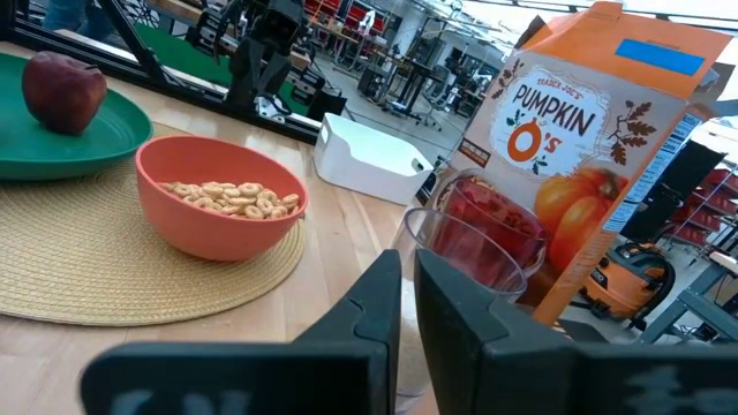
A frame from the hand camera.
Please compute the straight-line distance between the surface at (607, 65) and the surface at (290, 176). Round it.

The surface at (607, 65) and the surface at (290, 176) sit about 30cm from each other.

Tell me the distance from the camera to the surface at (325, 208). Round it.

The surface at (325, 208) appears at a camera distance of 53cm.

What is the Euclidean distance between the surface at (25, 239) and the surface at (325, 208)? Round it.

The surface at (25, 239) and the surface at (325, 208) sit about 32cm from each other.

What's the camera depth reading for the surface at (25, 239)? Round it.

The surface at (25, 239) lies at roughly 27cm from the camera.

